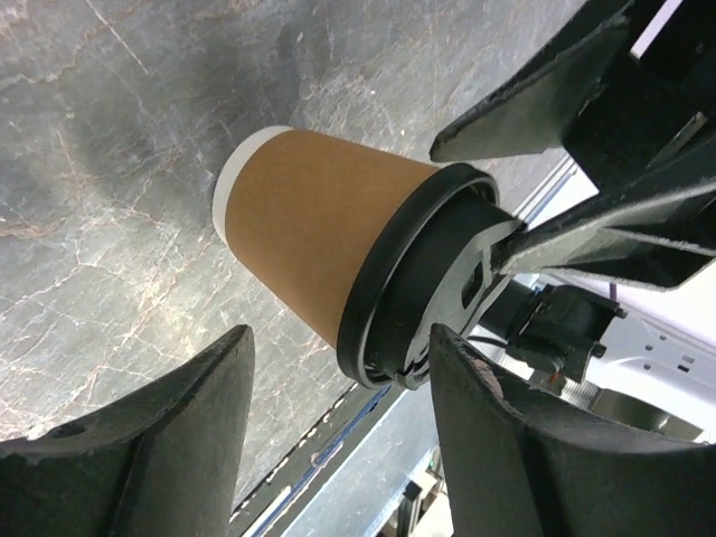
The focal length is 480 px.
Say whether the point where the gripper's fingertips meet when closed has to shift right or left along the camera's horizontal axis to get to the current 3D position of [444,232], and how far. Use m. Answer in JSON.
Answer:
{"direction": "right", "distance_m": 0.033}

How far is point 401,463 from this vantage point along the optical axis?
2.339 feet

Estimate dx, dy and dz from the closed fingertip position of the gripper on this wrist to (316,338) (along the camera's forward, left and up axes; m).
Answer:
(0.178, 0.023, -0.028)

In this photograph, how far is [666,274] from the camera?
0.194 meters

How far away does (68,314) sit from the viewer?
0.169 metres

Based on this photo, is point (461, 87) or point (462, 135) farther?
point (461, 87)

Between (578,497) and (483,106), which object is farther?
(483,106)

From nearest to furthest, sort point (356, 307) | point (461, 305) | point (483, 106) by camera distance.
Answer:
point (356, 307) < point (461, 305) < point (483, 106)

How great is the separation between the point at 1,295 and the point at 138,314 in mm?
54

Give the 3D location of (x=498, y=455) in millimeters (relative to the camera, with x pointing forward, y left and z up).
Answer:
(80, -23, -31)

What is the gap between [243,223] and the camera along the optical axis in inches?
7.36

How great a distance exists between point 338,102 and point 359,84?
0.64 inches

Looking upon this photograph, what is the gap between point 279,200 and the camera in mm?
177

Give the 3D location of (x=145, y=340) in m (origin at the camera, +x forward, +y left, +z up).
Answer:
(0.205, 0.091, -0.031)

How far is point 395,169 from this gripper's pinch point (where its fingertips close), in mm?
59

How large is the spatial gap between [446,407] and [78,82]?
0.135 m

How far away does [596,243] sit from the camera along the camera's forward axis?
176 mm

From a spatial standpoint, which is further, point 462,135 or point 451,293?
point 462,135

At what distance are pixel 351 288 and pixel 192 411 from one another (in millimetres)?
75

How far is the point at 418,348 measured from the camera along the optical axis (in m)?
0.161

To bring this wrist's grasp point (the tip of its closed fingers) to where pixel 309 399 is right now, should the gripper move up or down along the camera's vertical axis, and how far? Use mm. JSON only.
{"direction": "down", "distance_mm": 81}

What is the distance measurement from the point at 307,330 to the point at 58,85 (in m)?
0.208

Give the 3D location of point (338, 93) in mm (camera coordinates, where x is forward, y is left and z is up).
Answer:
(227, 9, 82)

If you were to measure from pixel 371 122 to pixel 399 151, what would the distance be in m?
0.043

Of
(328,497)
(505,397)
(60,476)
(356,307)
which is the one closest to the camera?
(60,476)

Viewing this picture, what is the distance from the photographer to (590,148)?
0.740 ft

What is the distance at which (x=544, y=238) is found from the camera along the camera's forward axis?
16.6 cm
